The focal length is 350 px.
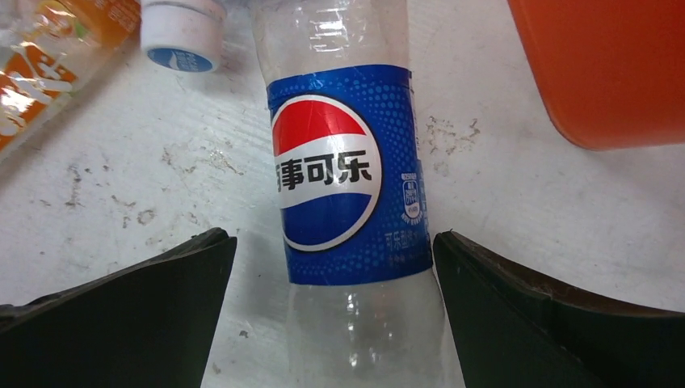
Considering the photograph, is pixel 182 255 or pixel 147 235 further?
pixel 147 235

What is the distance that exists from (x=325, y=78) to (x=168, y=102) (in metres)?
0.099

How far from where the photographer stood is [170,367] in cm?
9.6

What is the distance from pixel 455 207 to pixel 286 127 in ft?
0.313

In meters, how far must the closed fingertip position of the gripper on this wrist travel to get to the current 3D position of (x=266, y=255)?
0.043

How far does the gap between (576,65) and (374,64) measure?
91 millimetres

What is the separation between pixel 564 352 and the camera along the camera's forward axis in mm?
65

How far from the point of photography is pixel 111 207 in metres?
0.174

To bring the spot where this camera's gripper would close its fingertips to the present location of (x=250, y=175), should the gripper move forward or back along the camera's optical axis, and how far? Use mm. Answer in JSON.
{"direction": "forward", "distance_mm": 24}

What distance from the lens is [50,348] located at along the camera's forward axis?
0.056 meters

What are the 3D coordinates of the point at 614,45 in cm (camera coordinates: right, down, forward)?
(9.8, -5.3, 12.3)

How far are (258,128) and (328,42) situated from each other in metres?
0.066

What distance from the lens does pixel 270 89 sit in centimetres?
13.3

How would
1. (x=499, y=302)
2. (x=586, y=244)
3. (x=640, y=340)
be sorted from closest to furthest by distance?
(x=640, y=340) < (x=499, y=302) < (x=586, y=244)

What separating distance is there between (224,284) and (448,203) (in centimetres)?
11.0

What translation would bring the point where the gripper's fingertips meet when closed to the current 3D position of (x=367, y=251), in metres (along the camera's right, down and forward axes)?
(0.012, 0.001, -0.034)

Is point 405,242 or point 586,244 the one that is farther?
point 586,244

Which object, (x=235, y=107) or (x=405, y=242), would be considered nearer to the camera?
(x=405, y=242)

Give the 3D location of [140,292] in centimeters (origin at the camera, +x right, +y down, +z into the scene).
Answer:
(-4.7, 2.3, 8.2)

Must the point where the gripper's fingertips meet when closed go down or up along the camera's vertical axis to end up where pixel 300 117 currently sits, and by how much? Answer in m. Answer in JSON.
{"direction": "up", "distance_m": 0.044}

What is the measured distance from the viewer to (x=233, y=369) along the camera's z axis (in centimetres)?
17.3

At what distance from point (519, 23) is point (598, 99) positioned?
0.184ft

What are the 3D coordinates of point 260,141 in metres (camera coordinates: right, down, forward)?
(-0.039, -0.026, 0.174)

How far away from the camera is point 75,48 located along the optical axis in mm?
154

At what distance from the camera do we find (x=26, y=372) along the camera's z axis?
5.5cm

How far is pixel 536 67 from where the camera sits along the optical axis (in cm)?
16.8

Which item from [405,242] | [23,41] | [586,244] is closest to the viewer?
[405,242]
